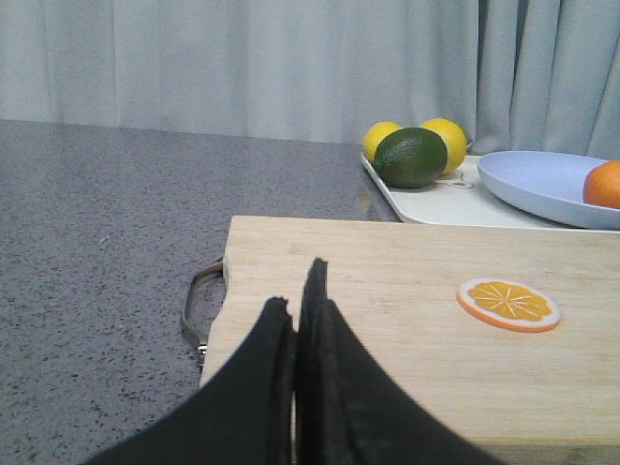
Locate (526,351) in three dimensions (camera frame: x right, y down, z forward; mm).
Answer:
(111, 61, 275)

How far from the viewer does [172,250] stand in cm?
38.9

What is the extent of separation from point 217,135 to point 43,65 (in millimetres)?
242

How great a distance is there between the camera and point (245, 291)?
306 mm

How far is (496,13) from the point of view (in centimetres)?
72.1

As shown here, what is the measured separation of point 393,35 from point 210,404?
2.389ft

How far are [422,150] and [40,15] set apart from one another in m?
0.515

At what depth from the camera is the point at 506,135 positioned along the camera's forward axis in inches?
31.52

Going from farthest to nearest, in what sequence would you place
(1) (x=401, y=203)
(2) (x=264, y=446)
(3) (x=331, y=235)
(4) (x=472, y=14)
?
(4) (x=472, y=14) → (1) (x=401, y=203) → (3) (x=331, y=235) → (2) (x=264, y=446)

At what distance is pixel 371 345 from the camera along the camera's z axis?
267 millimetres

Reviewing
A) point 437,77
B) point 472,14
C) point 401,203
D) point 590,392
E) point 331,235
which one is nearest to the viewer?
point 590,392

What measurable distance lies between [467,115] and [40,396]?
68.2cm

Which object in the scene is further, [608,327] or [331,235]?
[331,235]

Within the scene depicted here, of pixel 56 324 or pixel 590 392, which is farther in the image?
pixel 56 324

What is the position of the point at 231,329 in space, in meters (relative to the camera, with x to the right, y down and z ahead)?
(-0.040, 0.049, 0.269)

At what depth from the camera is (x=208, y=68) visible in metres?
0.716

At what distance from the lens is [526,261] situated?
38.2 centimetres

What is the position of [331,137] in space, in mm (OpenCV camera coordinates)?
(33, -141, 779)

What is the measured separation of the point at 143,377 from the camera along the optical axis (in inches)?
9.91

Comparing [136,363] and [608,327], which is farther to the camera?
[608,327]

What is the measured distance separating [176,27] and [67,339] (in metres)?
0.529

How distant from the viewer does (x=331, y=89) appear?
2.455ft

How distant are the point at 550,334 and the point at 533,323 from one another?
10mm
